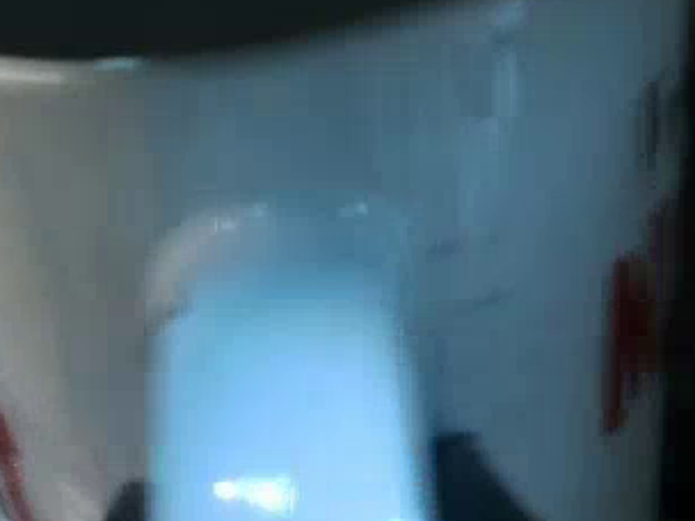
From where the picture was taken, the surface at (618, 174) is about 118 mm away.
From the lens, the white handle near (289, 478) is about 85 mm away.
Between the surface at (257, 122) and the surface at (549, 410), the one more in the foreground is the surface at (257, 122).
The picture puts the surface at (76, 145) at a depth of 99 mm.
